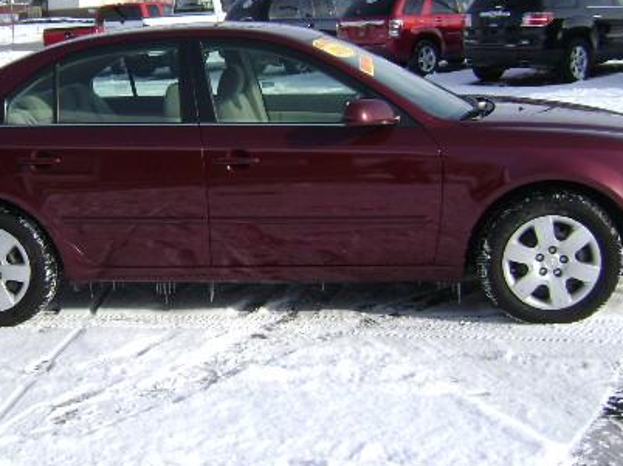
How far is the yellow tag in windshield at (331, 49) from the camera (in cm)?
512.9
